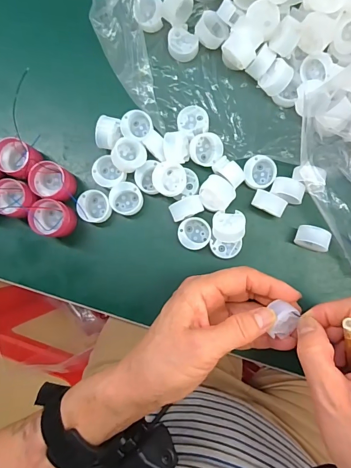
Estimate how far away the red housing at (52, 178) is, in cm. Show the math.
Edges: (27, 181), (76, 181)
Actual span ≈ 4.2 cm
Span in the image = 76 − 27 = 49 px
Focal length ≈ 360 px
Depth = focal length × actual span / span in the image = 360 × 4.2 / 49 = 30.9 cm
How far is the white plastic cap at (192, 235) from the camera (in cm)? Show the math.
Edges: (177, 233), (211, 233)
Actual span ≈ 2.9 cm
Span in the image = 211 − 177 = 34 px
Depth = focal length × actual span / span in the image = 360 × 2.9 / 34 = 30.7 cm
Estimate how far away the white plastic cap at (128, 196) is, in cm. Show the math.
Edges: (108, 198), (143, 198)
Actual span ≈ 3.0 cm
Span in the image = 143 − 108 = 35 px
Depth = focal length × actual span / span in the image = 360 × 3.0 / 35 = 30.9 cm
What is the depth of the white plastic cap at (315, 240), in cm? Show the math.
Edges: (296, 232), (330, 243)
Actual span ≈ 2.9 cm
Span in the image = √((330 − 296)² + (243 − 232)²) = 36 px
Depth = focal length × actual span / span in the image = 360 × 2.9 / 36 = 29.0 cm
